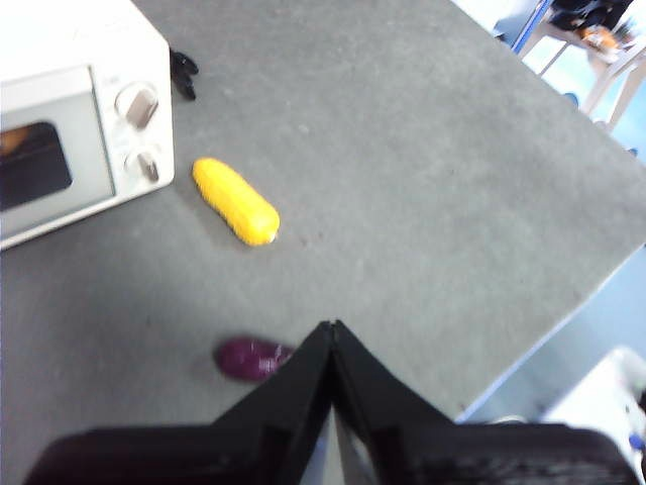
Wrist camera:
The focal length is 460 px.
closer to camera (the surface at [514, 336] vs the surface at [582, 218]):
surface at [514, 336]
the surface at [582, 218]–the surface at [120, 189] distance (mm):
635
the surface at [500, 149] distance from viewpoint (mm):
735
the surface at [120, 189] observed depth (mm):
465
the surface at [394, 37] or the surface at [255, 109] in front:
surface at [255, 109]
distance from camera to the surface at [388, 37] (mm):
826
